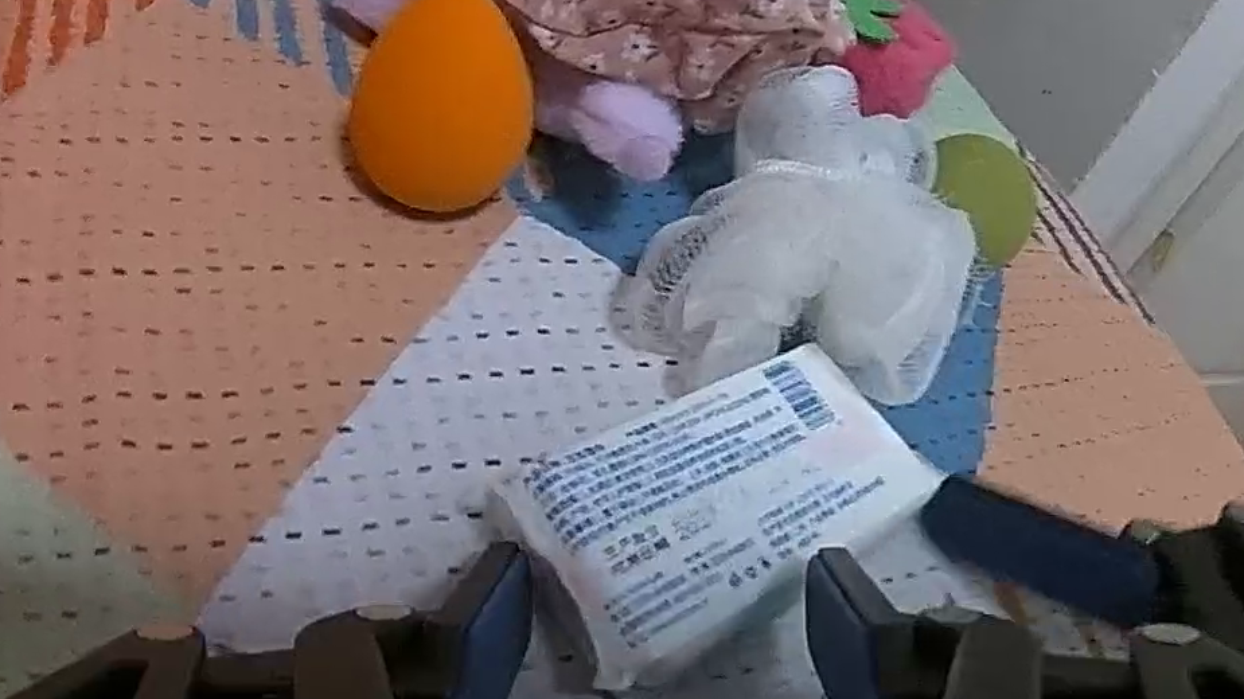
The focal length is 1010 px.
To stack the white wet-wipe pack on top of the orange egg-shaped sponge, which way across the picture must the white wet-wipe pack be moved, left or right? -> left
Putting the white wet-wipe pack and the orange egg-shaped sponge in a lunchbox without changing their sideways order in the image, on which side does the white wet-wipe pack end up: left or right? -> right
